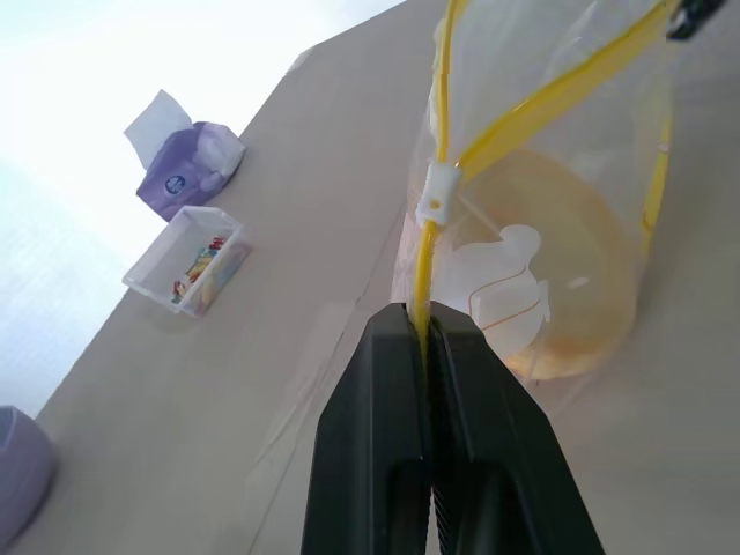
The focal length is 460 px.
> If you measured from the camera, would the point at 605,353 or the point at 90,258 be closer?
The point at 605,353 sits closer.
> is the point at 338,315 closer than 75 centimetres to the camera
yes
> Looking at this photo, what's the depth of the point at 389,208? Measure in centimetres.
37.1 centimetres.
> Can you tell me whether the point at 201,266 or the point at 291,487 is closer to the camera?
Closer: the point at 291,487
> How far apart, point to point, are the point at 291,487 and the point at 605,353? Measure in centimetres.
Close to 18.1 centimetres.
